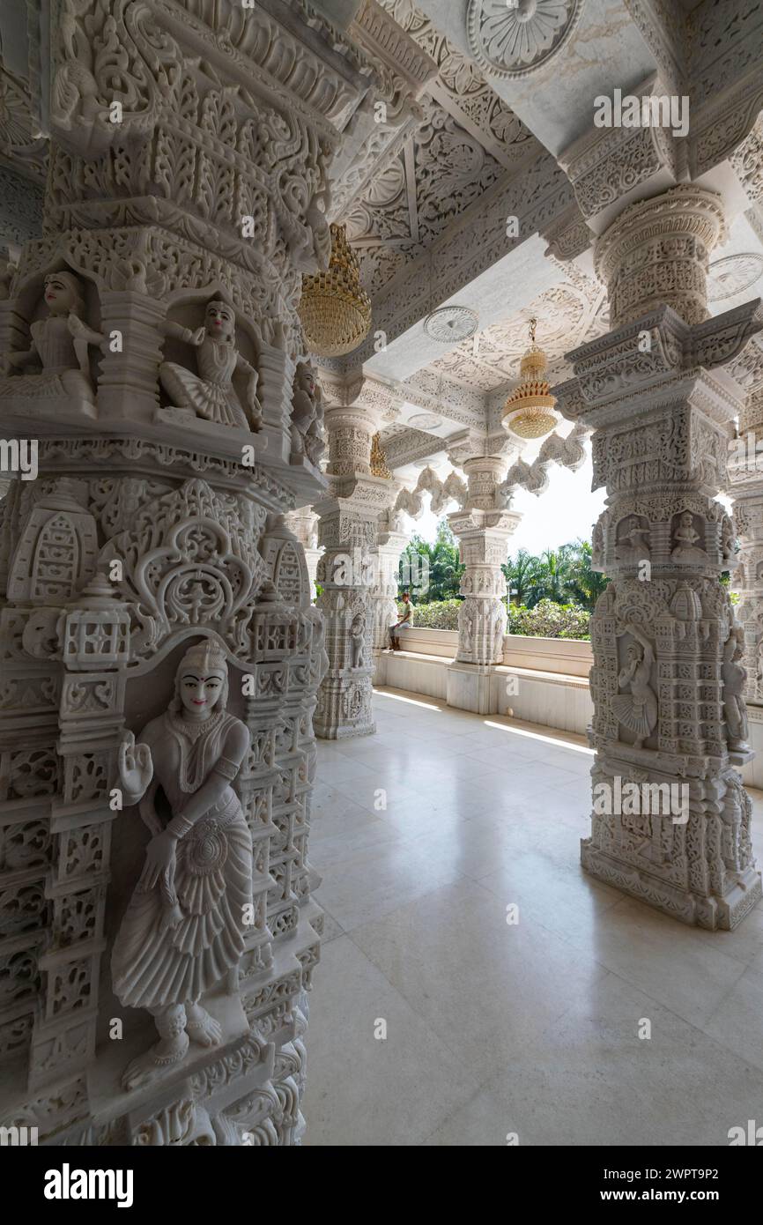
For a 10 centimetres opening, is the statue's pleated skirt narrow enough? Write 1 for yes and 0 for no. 0
In this picture, how far from the camera is the carved figurine in niche near (185, 863)? about 96.8 centimetres
Report the longest visible dimension of the carved marble column near (349, 564). about 296.6 centimetres
Need the statue's pleated skirt's length. about 40.8 centimetres
Which one is closer up, the carved marble column near (349, 564) or the statue's pleated skirt? the statue's pleated skirt
Longest visible extent of the carved figurine in niche near (185, 863)? about 79.0 centimetres
